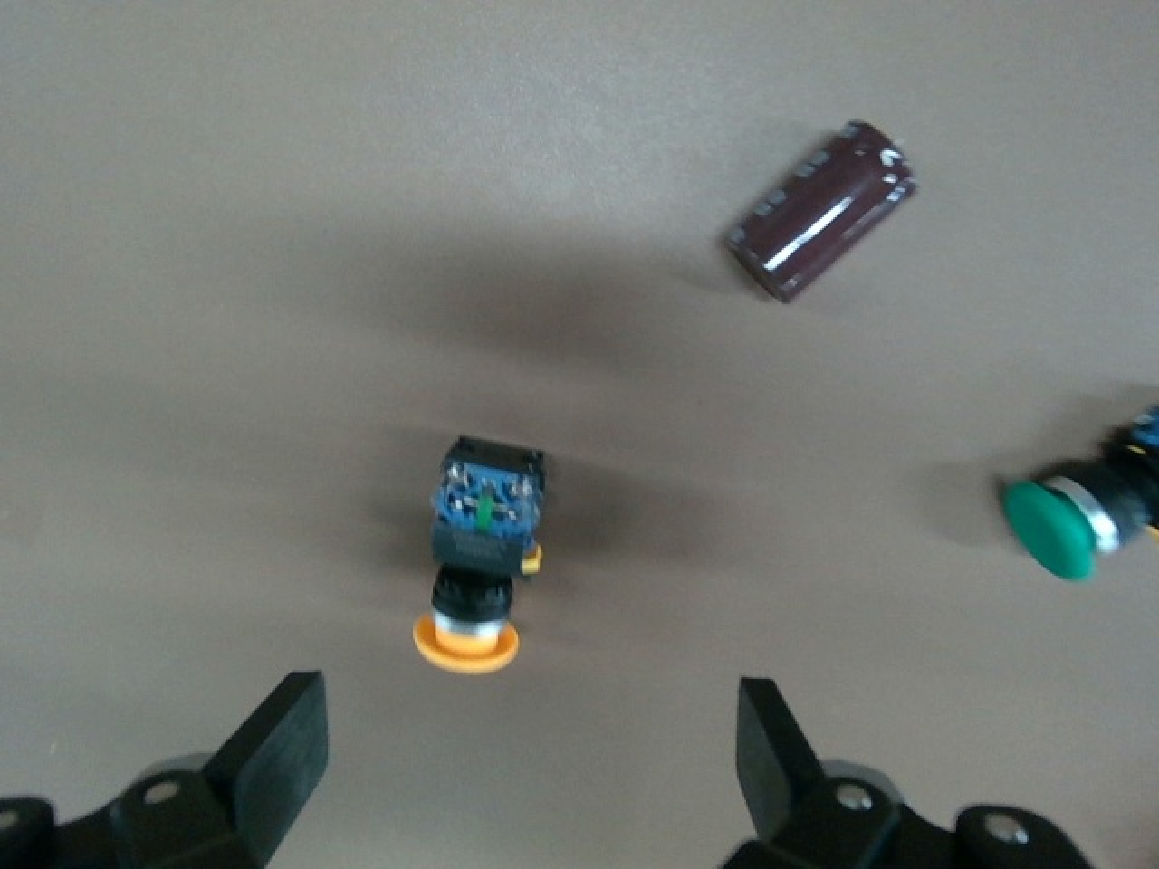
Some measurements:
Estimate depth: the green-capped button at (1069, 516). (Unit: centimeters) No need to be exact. Its depth is about 24 centimeters.
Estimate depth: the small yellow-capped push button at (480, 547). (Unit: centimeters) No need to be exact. Its depth is about 24 centimeters.
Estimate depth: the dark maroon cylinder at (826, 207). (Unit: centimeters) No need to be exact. Its depth is about 21 centimeters.
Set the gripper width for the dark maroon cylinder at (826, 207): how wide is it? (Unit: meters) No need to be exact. Close to 0.03 meters.
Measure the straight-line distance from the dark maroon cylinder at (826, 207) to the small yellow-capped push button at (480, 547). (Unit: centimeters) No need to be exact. Roughly 15 centimeters in a straight line.
